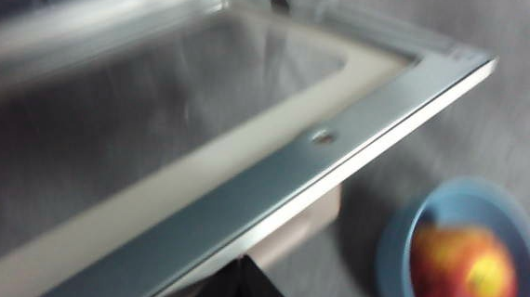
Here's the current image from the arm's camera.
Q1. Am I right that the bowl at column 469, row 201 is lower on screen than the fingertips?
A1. No.

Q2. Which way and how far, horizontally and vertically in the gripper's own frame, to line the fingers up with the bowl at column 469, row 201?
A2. In the tool frame, pointing the fingers straight at the bowl at column 469, row 201 calls for a shift of 16.8 centimetres right and 6.4 centimetres down.

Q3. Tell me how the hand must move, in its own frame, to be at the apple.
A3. Move 14.0 centimetres right, 8.5 centimetres down and 12.4 centimetres forward.

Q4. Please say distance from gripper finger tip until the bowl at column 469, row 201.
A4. Approximately 25.3 centimetres.

